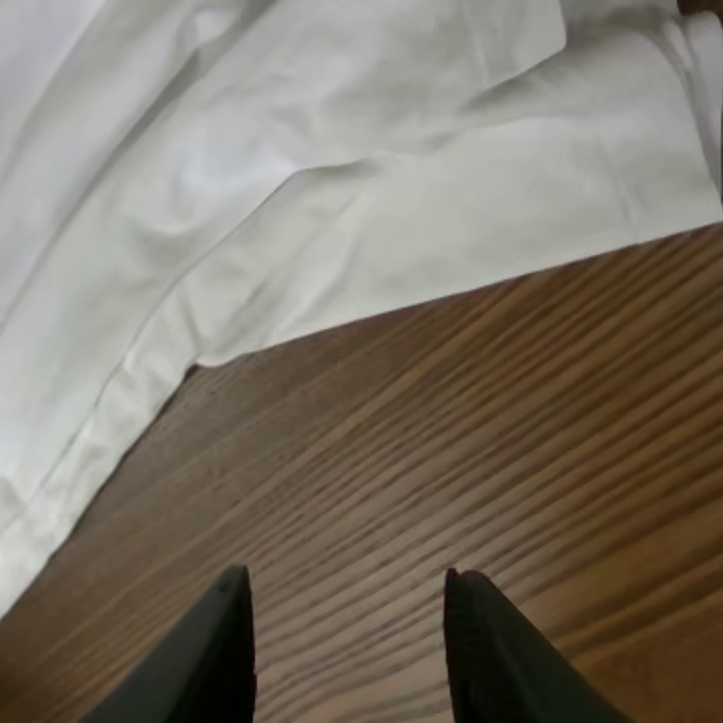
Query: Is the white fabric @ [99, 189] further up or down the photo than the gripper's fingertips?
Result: up
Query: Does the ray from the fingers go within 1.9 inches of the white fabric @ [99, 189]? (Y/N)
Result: N
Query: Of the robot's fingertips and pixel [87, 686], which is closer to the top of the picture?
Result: the robot's fingertips
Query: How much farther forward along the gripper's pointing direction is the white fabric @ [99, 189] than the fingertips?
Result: 15.5 centimeters
